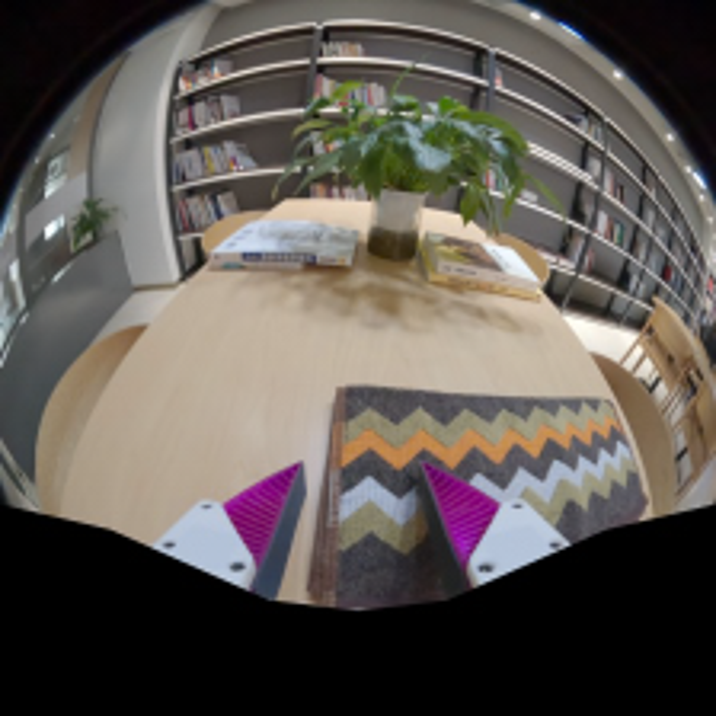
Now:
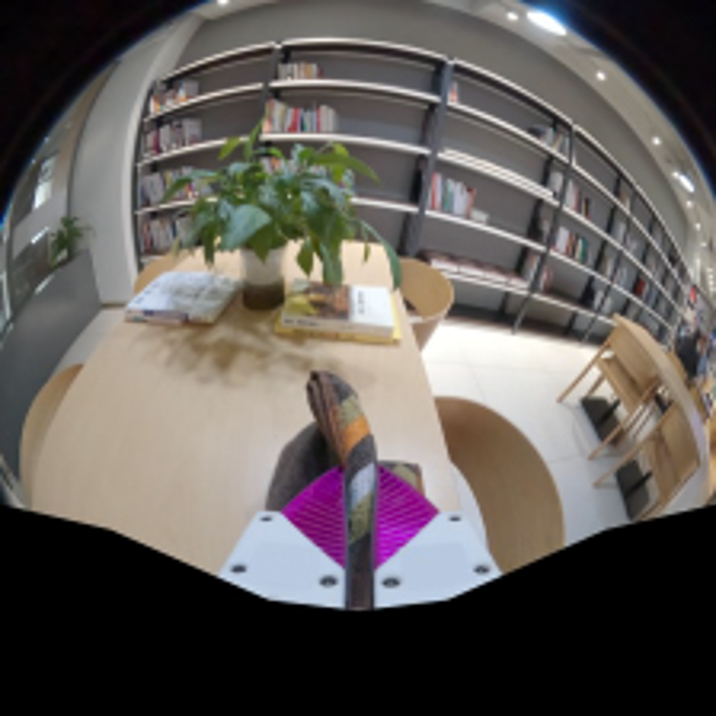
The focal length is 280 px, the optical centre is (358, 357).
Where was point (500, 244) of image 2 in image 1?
[549, 224]
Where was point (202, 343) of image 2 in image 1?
[347, 288]
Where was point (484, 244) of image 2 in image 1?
[532, 224]
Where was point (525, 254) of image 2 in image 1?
[571, 235]
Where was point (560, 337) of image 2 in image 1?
[601, 318]
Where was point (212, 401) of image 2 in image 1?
[399, 348]
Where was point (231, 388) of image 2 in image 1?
[416, 333]
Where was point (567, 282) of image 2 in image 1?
[606, 265]
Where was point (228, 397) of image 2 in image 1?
[418, 344]
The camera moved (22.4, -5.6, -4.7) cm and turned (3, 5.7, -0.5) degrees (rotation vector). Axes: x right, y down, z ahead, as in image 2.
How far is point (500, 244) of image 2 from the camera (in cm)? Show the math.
In image 1: (549, 224)
Lens distortion: too large to triangulate
Depth ≈ 201.4 cm
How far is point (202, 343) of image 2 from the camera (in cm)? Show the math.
In image 1: (347, 288)
Lens distortion: too large to triangulate
Depth ≈ 44.9 cm
